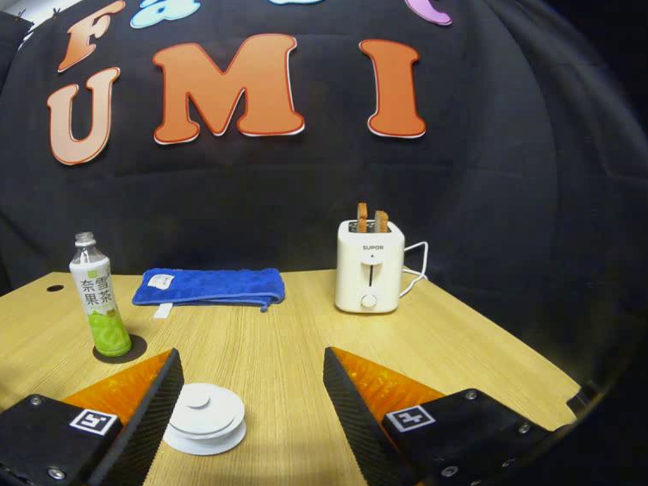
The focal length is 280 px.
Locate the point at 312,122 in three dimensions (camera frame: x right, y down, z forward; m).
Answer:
(-0.013, -0.330, 0.622)

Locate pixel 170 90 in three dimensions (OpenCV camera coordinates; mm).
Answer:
(-358, -442, 520)

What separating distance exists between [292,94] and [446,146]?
0.45m

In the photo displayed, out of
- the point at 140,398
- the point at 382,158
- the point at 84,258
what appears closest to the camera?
the point at 140,398

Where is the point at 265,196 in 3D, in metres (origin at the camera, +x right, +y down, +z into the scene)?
(-0.140, -0.128, 0.659)

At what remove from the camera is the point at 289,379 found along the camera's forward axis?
12.50 inches

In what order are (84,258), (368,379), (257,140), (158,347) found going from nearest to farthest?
(368,379), (84,258), (158,347), (257,140)

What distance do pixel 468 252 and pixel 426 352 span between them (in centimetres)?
46.9

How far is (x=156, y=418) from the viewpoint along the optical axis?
0.08m

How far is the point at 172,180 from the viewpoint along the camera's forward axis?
599 mm

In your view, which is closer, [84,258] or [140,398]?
[140,398]

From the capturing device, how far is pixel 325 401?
10.98 inches

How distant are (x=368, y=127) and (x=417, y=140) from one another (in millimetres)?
143

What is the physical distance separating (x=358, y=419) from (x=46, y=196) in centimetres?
91.8

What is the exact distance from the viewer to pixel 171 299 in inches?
20.04

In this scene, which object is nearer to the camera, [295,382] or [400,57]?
[295,382]

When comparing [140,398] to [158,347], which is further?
[158,347]

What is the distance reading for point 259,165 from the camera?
633 millimetres

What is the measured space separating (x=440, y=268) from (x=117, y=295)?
884 mm

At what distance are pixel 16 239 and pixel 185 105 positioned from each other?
2.181ft

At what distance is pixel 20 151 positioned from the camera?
0.40m

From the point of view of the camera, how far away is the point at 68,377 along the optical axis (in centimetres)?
21.2

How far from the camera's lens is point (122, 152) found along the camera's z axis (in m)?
0.54
